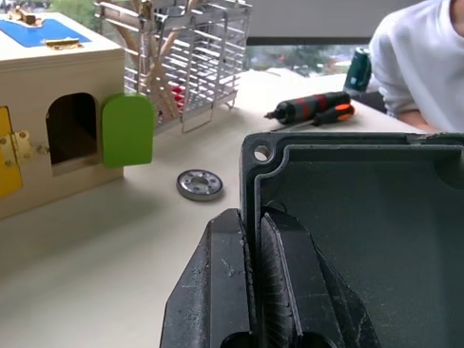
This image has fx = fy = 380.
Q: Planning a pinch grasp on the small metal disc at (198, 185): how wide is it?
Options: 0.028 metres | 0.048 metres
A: 0.048 metres
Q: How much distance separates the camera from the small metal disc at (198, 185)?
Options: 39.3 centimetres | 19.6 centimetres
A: 39.3 centimetres
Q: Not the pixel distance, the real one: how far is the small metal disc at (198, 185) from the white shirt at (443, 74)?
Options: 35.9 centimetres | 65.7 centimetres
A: 65.7 centimetres
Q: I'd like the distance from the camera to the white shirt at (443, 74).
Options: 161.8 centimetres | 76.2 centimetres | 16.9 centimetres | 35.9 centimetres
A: 76.2 centimetres
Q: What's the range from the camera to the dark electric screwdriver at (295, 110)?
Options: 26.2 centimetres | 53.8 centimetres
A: 53.8 centimetres
